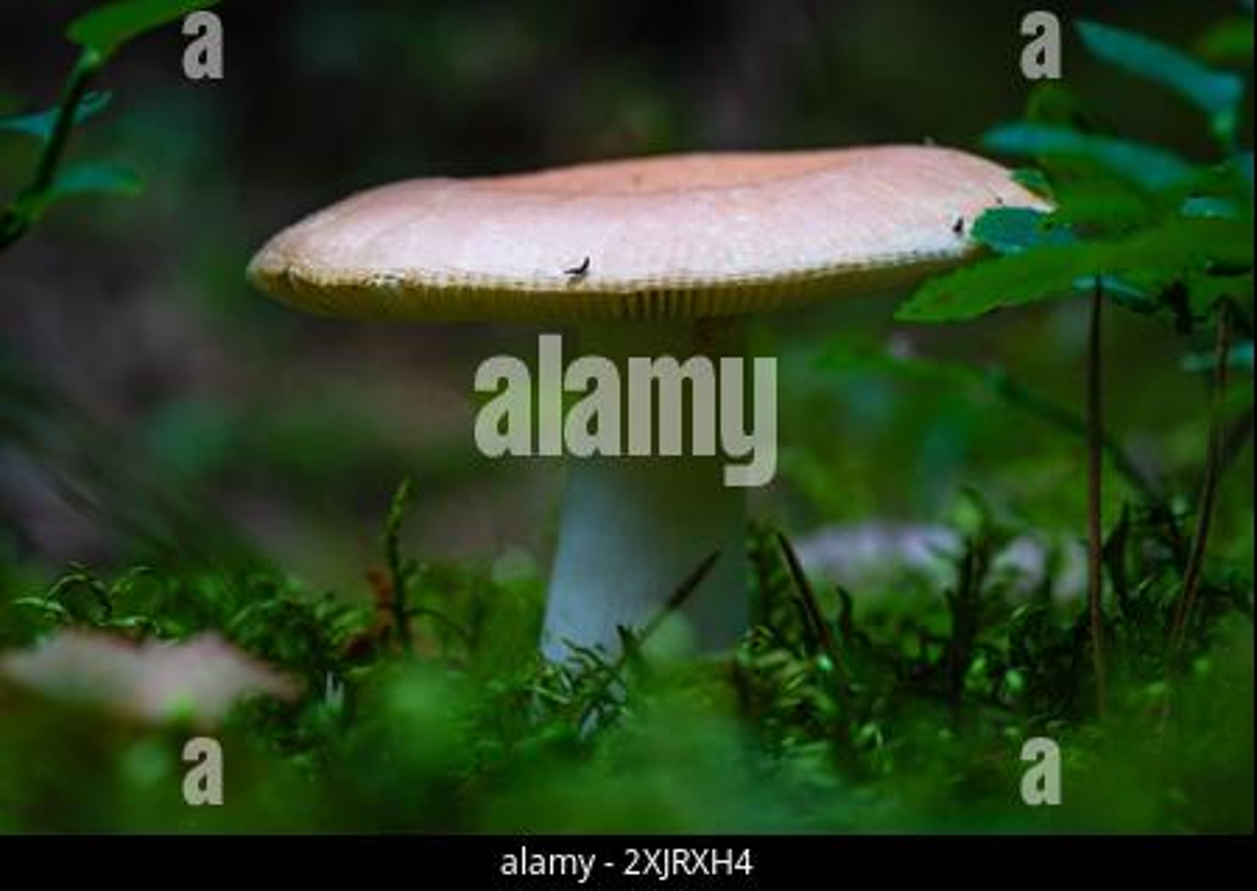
Operator: Actual length of the green leaf at pixel column 1093, row 152, please. Answer in centimeters. Tell me briefly.
Robot: That's around 2.2 cm.
Operator: Give your best guess for how wide the white stalk is. Answer in centimeters. Tell me briefly.
Robot: 2.7 cm, roughly.
Operator: How long is the pale mushroom cap at pixel column 641, row 236 in centimeters? Tell me briefly.
Robot: 10.1 cm or so.
Operator: Tell me which of the white stalk and the green leaf at pixel column 1093, row 152 is more distant from the lens. Tell me briefly.
Robot: Looks like the white stalk.
